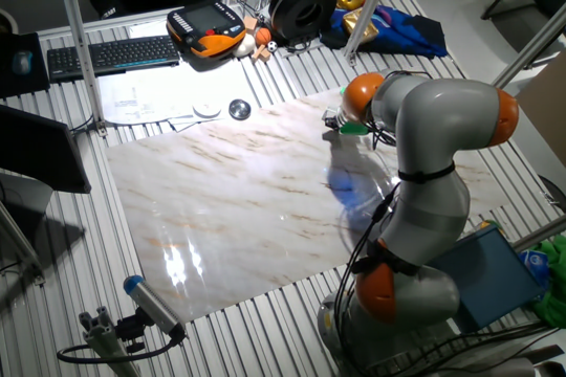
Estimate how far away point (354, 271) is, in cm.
102.3
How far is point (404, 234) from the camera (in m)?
0.944
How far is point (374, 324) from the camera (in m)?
0.998
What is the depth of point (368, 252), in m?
1.008
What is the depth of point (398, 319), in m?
0.970
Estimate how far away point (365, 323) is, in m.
1.010
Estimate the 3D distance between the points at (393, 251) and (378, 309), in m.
0.125
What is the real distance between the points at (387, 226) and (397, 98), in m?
0.276
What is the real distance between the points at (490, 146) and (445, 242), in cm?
20.0
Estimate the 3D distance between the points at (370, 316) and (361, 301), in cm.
3.8
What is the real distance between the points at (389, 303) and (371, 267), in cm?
7.8
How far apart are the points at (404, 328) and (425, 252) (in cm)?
17.1
